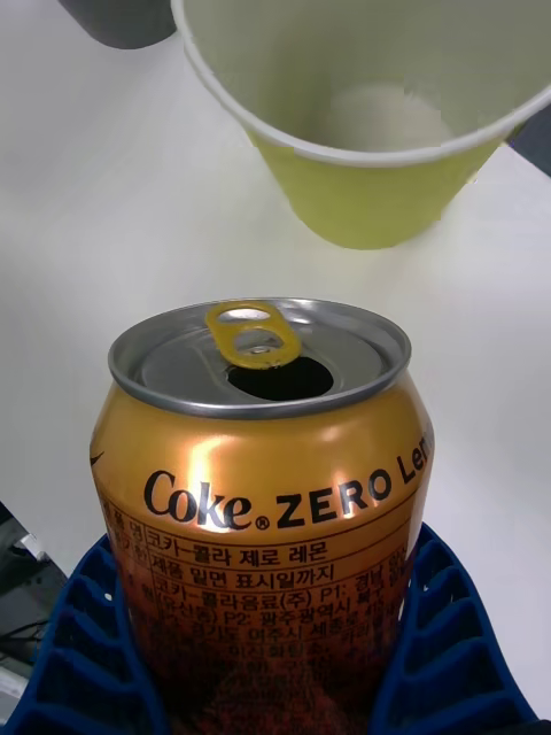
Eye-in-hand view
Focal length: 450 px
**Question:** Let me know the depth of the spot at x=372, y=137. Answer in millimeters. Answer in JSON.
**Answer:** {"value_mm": 418}

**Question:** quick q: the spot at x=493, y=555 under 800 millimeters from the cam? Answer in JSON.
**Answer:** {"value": true}

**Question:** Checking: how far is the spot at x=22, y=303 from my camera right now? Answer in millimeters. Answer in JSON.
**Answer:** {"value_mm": 496}

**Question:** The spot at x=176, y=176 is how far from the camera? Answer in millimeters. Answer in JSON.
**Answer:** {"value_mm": 480}

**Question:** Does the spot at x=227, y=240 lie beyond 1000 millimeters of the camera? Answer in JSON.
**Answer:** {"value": false}

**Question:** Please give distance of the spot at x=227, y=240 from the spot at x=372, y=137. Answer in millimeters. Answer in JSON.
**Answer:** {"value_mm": 169}

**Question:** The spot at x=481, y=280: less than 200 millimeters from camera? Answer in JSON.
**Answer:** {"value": false}

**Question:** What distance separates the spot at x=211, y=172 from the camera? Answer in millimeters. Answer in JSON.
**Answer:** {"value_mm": 473}

